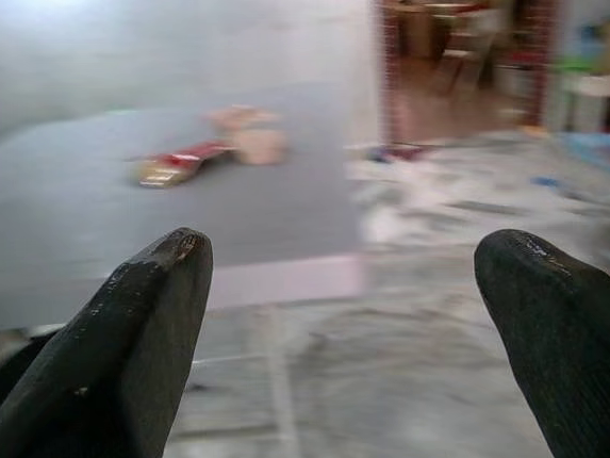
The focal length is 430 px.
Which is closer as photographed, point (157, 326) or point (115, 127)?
point (157, 326)

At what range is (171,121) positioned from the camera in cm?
86.5

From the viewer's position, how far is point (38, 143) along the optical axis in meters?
0.902

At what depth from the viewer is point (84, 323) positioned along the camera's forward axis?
0.063 metres

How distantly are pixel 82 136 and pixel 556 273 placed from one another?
973 mm

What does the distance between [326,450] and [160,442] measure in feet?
3.180

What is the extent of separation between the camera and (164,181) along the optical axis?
53.7cm

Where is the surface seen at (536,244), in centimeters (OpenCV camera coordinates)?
(4.8, 0.3, 8.9)

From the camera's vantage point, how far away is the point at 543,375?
0.251 feet

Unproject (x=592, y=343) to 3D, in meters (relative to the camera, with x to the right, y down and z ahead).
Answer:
(0.043, 0.017, 0.065)

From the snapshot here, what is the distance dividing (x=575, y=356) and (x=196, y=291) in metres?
0.068

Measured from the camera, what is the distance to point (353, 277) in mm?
343

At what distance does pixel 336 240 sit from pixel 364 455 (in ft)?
2.363

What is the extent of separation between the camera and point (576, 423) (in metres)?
0.068

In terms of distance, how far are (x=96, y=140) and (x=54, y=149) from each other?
3.17 inches

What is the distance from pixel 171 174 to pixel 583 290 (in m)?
0.522

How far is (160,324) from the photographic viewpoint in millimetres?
68

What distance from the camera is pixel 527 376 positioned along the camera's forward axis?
0.082m

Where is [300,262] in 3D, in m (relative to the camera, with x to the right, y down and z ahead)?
(-0.004, 0.026, 0.344)

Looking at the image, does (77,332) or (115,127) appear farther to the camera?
(115,127)
